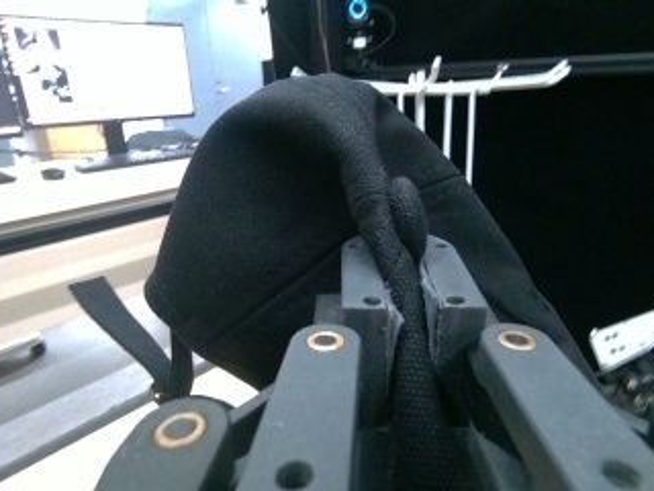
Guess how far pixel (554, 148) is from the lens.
1187 millimetres
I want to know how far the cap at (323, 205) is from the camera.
136 millimetres
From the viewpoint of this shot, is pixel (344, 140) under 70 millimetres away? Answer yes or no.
no
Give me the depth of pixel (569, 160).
1169 millimetres
